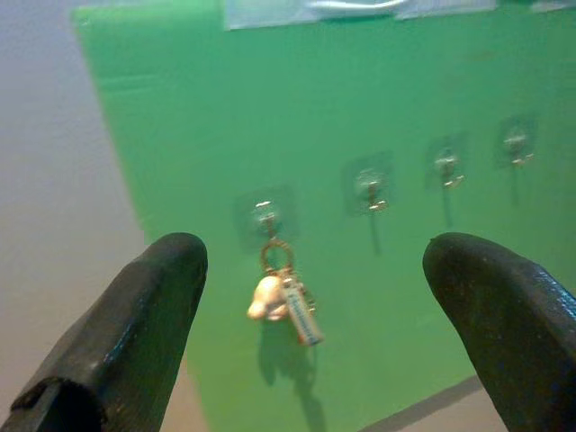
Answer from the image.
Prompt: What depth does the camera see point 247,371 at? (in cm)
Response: 34.7 centimetres.

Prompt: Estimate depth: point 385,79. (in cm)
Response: 28.8 centimetres.

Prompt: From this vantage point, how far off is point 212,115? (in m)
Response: 0.250 metres.

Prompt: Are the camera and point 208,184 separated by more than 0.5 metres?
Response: No.

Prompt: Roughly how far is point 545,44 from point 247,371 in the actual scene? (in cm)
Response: 41.2 centimetres.

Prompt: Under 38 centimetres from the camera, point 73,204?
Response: Yes.

